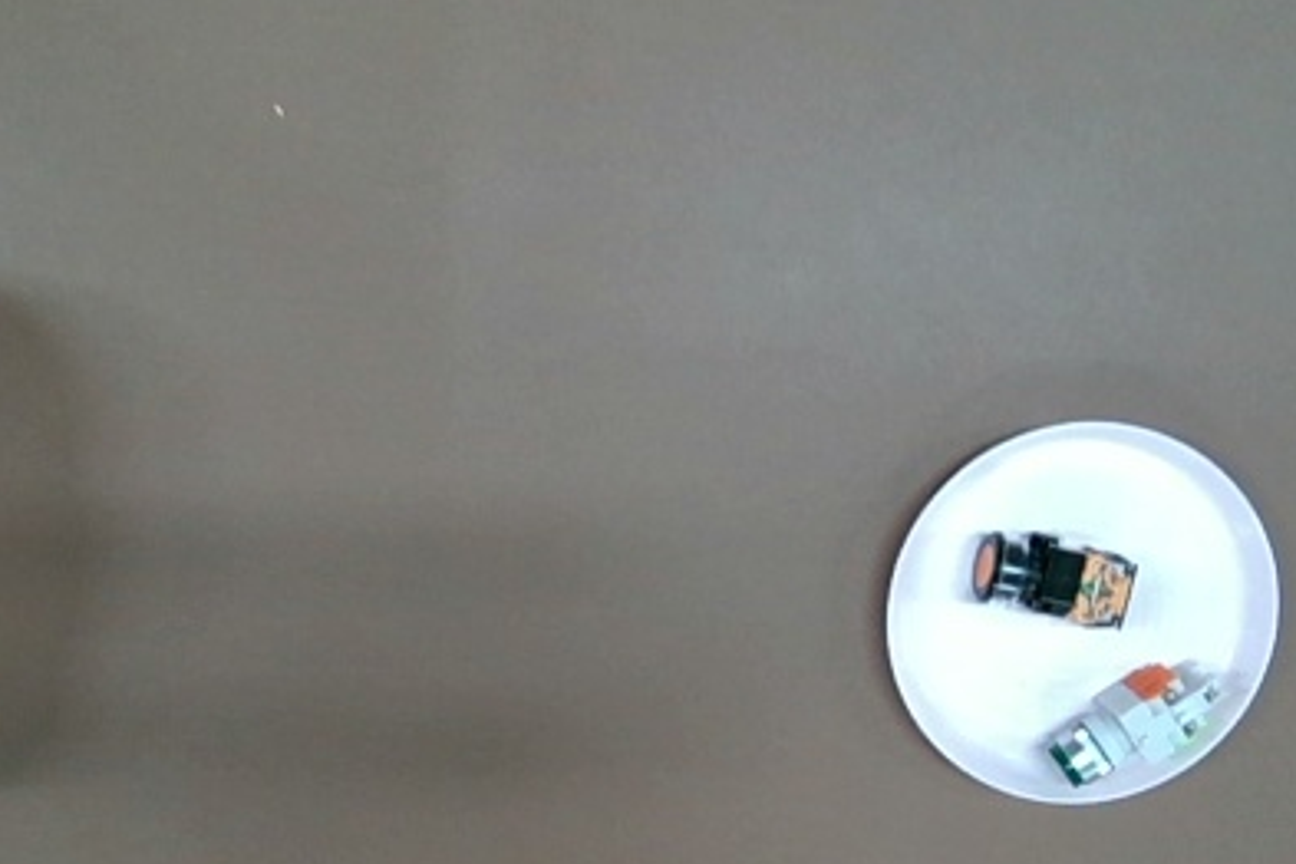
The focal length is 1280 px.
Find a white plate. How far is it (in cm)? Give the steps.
Pixel: (984, 674)
Endpoints: (888, 613), (1277, 613)
Apparent size = 1277 − 888 = 389 px
Real size ≈ 18.4 cm
Distance = focal length × real size / apparent size = 1280 × 18.4 / 389 = 60.5 cm
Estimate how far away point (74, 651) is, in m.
0.644
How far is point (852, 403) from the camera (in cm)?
60.7
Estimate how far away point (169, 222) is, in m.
0.603
